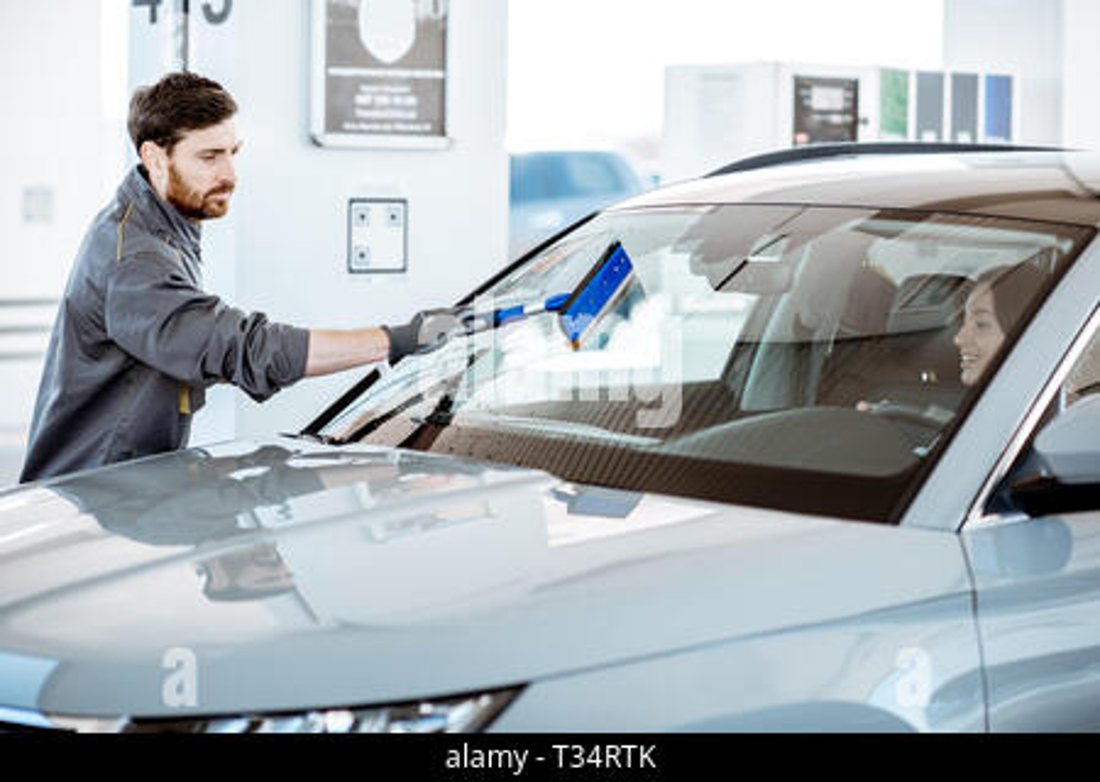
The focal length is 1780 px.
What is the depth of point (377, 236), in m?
5.445
